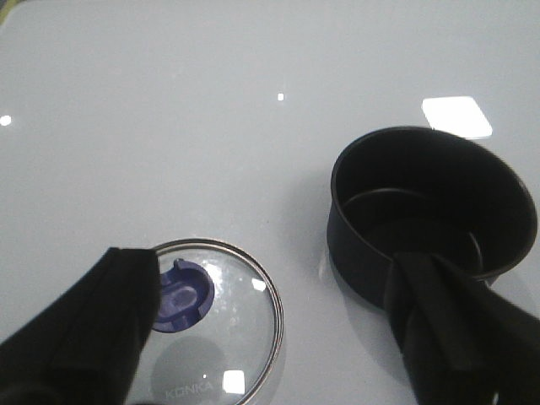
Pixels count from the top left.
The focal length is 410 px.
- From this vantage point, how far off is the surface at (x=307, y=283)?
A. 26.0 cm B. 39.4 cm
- B.
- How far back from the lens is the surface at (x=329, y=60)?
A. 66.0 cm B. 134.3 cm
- A.
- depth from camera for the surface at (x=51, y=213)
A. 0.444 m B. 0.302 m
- A.
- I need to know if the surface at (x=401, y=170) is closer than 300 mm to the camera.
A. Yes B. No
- B.
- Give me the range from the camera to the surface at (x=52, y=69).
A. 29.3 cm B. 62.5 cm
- B.
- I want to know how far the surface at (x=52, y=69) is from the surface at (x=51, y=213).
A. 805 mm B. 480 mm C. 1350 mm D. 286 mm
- D.
